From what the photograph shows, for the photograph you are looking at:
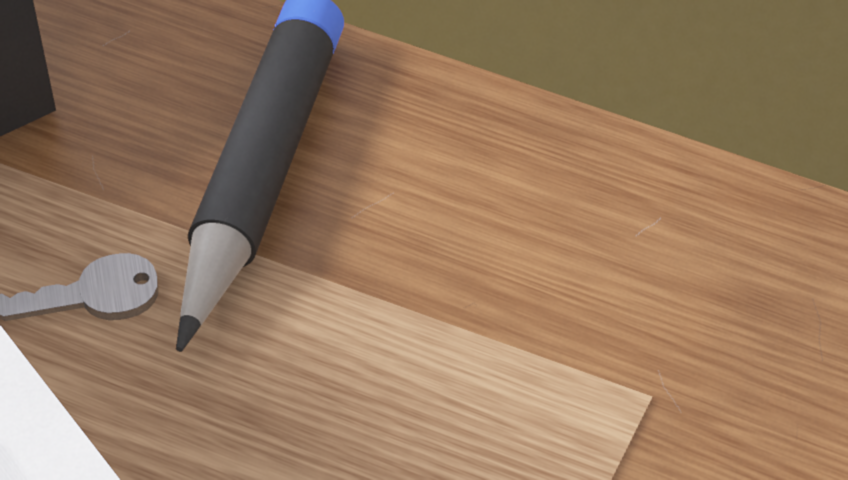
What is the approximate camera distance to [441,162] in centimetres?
49.8

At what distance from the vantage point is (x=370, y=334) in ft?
1.50

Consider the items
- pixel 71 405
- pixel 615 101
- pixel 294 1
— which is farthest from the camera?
pixel 615 101

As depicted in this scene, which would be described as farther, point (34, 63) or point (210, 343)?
point (34, 63)

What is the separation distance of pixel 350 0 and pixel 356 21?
0.084 ft

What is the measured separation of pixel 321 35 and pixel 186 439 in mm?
125

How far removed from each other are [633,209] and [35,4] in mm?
182

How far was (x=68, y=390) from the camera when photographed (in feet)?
1.47

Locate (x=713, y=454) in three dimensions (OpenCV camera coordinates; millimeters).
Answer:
(65, 48, 435)

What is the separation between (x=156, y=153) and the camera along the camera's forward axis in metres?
0.50

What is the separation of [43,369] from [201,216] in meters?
0.05

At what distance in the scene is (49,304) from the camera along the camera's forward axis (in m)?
0.46

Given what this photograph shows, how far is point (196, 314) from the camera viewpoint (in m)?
0.45

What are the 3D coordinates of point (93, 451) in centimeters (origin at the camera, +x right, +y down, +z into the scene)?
(-4.9, 3.2, 28.8)

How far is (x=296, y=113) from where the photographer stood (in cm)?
49.1

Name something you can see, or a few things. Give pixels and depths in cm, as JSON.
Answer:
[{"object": "key", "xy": [93, 291], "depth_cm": 46.4}]

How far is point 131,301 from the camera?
462mm
